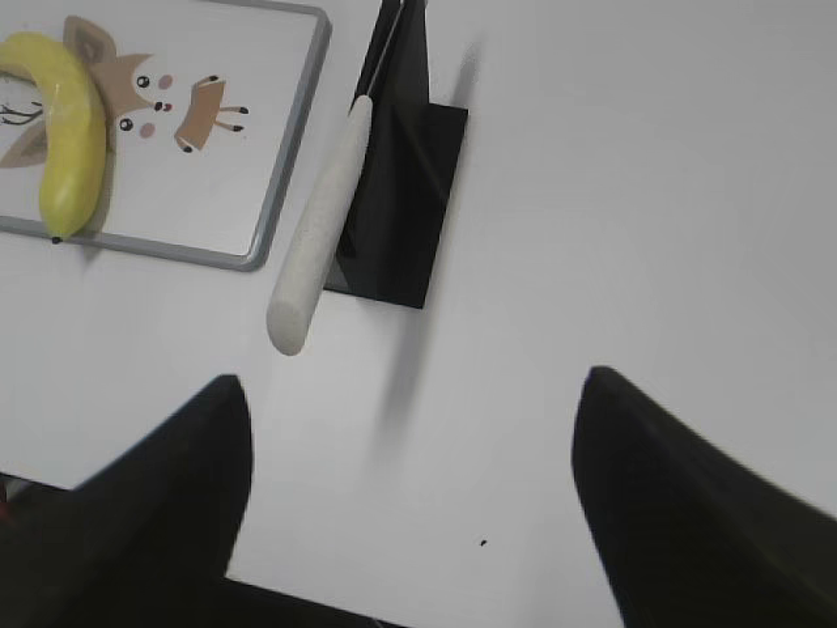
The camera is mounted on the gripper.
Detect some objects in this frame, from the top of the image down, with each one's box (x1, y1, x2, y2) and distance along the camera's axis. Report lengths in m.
black metal stand: [326, 0, 468, 307]; 0.408 m
gray rimmed tray: [0, 0, 331, 271]; 0.475 m
yellow banana: [0, 33, 106, 241]; 0.423 m
white cylindrical roller: [267, 96, 373, 356]; 0.276 m

